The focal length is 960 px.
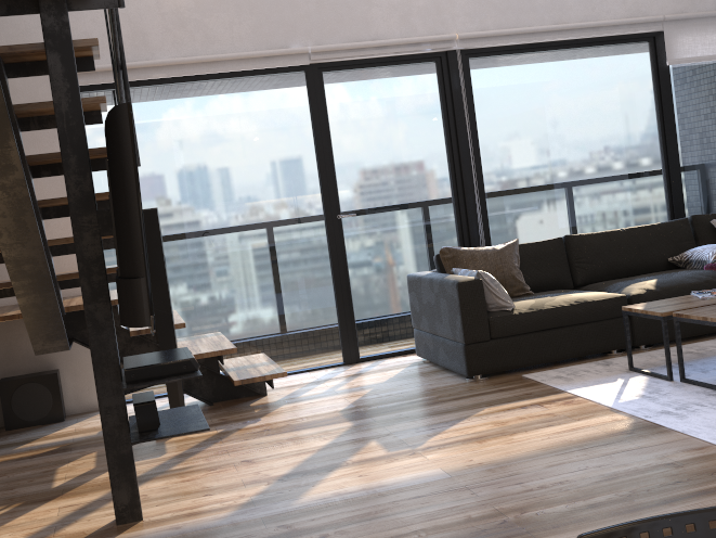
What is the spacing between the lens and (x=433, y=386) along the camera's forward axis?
547cm

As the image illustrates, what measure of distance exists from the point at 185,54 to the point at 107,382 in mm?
3115

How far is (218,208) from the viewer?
6.34m

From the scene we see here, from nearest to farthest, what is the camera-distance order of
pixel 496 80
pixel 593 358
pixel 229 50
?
pixel 593 358 → pixel 229 50 → pixel 496 80

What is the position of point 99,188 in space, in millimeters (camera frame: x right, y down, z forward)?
(-1652, -515, 6148)

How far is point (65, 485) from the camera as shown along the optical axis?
4.38 m

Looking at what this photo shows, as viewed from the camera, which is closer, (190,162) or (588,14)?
(190,162)

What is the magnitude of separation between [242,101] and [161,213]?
0.91m

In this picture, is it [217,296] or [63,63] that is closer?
[63,63]

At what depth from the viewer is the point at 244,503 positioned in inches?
147

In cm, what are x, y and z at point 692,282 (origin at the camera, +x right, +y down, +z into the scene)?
(203, 8, 580)

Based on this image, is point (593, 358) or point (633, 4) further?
point (633, 4)

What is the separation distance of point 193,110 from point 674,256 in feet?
11.0

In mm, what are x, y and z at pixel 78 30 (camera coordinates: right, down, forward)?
(-1747, -1487, 6015)

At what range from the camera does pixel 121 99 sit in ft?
15.0

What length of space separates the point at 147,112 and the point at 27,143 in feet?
2.51

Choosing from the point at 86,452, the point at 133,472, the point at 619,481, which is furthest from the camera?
the point at 86,452

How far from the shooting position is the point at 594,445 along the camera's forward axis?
389 centimetres

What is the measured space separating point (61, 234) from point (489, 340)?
2.74 metres

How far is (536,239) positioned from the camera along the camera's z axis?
6.92 m

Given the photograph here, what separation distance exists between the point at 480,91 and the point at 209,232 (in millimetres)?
2149

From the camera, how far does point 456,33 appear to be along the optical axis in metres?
6.62

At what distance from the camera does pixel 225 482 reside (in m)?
4.08
